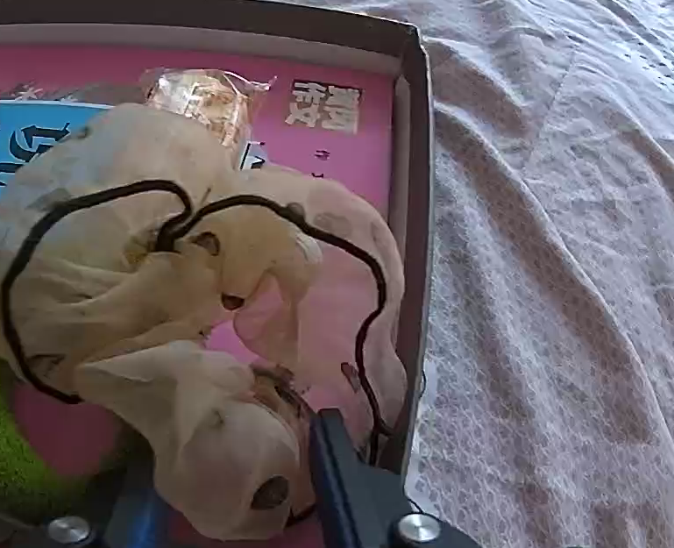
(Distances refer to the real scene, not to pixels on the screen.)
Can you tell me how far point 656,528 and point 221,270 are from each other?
16.0 centimetres

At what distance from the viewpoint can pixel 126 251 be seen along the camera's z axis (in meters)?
0.101

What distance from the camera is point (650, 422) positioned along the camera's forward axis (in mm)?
163

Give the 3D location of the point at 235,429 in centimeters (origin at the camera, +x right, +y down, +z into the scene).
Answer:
(-2.0, 3.1, 10.3)

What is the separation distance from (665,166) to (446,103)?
0.412 feet

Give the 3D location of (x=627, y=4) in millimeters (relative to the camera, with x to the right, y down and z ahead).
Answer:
(251, -219, 360)

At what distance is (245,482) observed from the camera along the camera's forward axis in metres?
0.102

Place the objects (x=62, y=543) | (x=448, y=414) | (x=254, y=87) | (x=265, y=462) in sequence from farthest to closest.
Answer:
(x=254, y=87)
(x=448, y=414)
(x=265, y=462)
(x=62, y=543)

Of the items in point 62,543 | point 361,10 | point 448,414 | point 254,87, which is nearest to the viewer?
point 62,543

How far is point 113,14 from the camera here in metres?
0.234

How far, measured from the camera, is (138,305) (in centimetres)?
10.1

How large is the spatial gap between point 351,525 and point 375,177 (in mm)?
150

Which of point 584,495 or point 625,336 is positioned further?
point 625,336

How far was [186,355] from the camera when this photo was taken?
10.0 centimetres

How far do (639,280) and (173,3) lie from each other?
0.803ft

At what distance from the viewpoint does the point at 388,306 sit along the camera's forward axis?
127 mm

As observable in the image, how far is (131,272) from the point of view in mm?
103

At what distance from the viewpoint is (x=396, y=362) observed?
132 mm

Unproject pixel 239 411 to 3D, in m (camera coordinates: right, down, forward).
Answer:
(-0.019, 0.028, 0.105)

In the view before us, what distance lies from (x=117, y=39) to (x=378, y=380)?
0.721ft

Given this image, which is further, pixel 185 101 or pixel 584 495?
pixel 185 101

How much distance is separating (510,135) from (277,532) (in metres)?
0.197

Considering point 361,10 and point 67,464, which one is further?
point 361,10
